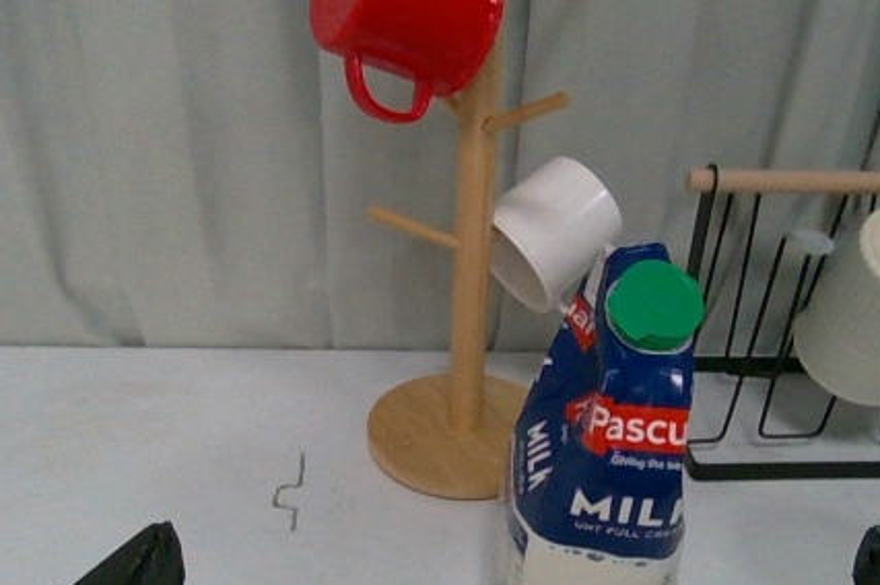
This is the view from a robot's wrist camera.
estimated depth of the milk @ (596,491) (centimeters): 28.5
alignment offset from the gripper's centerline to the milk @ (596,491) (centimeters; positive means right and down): [4.9, 11.3]
